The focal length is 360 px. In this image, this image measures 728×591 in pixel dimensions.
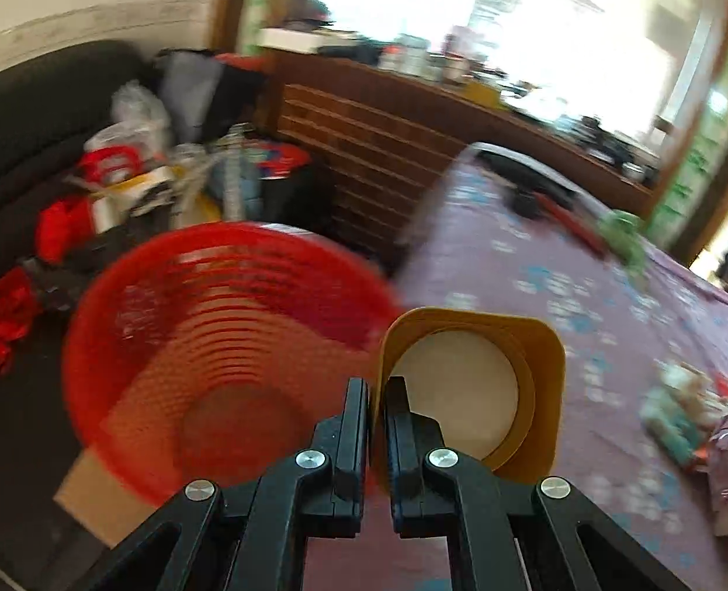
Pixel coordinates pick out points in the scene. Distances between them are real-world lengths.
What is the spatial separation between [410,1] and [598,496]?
1.208 metres

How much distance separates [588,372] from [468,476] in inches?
11.21

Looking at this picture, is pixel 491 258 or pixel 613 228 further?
pixel 613 228

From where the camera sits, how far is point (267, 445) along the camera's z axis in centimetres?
29.8

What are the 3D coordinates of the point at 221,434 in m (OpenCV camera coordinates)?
(-0.132, 0.128, 0.295)

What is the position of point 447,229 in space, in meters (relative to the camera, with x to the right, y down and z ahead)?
(0.097, -0.078, 0.408)

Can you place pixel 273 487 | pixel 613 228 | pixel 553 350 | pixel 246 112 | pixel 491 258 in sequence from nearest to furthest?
pixel 273 487 → pixel 553 350 → pixel 491 258 → pixel 613 228 → pixel 246 112

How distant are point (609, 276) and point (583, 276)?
0.252 feet

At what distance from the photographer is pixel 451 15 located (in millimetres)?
789

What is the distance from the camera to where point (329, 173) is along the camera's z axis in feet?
3.340

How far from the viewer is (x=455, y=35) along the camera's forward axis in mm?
784

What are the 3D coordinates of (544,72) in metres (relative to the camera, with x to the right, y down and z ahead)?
(0.502, -0.632, 0.775)

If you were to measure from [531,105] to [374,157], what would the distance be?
45.5cm

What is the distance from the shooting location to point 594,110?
77.6cm

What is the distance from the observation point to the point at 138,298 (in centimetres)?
20.9

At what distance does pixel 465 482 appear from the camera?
68 millimetres

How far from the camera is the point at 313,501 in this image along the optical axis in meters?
0.070

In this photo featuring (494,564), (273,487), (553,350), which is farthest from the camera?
(553,350)

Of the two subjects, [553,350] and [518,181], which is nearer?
[553,350]

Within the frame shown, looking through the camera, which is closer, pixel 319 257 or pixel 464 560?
pixel 464 560

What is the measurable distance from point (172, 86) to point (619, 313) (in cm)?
110.0

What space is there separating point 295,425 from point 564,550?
0.298 meters

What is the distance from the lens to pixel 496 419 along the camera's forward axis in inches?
4.53
